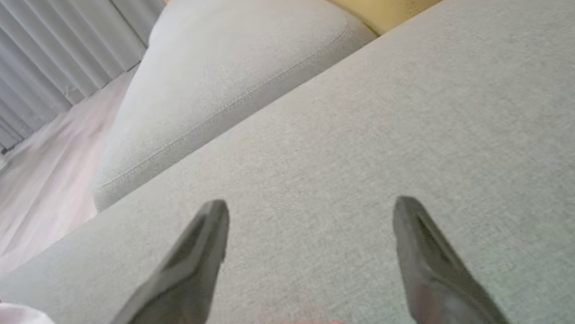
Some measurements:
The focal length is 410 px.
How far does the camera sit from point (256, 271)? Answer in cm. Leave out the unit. 25.3
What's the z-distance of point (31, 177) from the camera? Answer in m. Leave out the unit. 2.555
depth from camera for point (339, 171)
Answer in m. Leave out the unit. 0.289
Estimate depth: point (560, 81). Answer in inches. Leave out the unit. 9.9
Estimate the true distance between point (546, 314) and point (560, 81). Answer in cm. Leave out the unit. 16.0
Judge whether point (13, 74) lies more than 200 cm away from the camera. Yep
